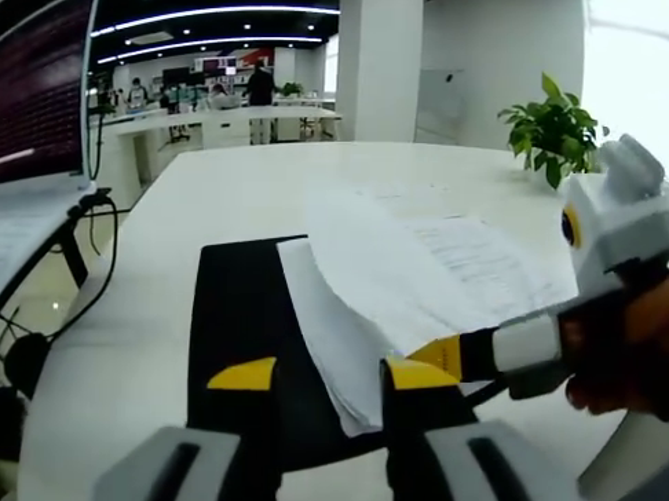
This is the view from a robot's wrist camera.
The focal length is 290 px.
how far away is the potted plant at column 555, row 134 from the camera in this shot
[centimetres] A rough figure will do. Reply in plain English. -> From the lens, the potted plant at column 555, row 134 is about 65 centimetres away.
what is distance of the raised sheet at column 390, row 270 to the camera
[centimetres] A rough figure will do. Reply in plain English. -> Along the camera's viewing axis, the raised sheet at column 390, row 270 is 35 centimetres out.
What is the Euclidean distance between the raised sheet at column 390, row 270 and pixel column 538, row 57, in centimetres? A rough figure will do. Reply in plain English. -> The straight-line distance between the raised sheet at column 390, row 270 and pixel column 538, row 57 is 286 centimetres.
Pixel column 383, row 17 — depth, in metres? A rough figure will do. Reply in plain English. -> Pixel column 383, row 17 sits 2.14 metres from the camera.
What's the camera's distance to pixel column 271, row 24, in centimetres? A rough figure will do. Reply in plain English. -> The camera is separated from pixel column 271, row 24 by 493 centimetres.
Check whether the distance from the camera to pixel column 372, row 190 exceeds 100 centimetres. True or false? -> False
